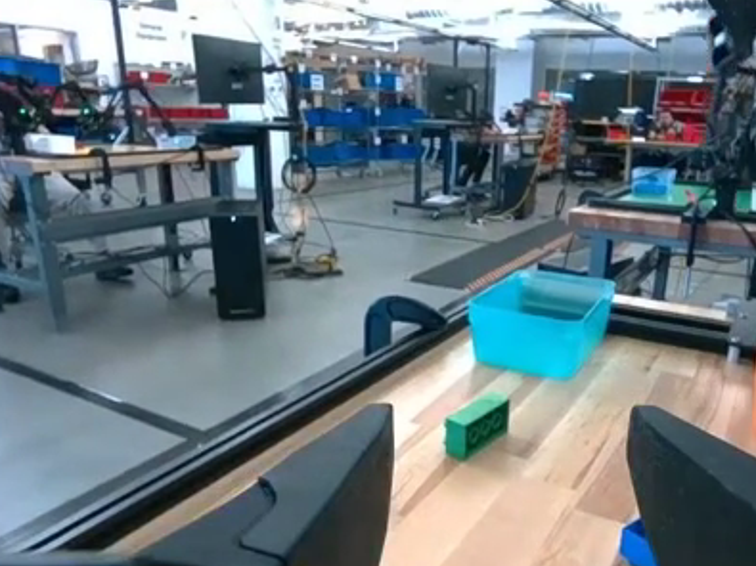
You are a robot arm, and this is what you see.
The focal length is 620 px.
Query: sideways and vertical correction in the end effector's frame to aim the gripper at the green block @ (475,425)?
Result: 0.4 centimetres to the left / 18.6 centimetres down
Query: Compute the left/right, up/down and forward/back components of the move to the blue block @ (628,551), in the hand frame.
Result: 8.7 centimetres to the right / 19.6 centimetres down / 20.6 centimetres forward
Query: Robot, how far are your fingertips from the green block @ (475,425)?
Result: 38.9 centimetres
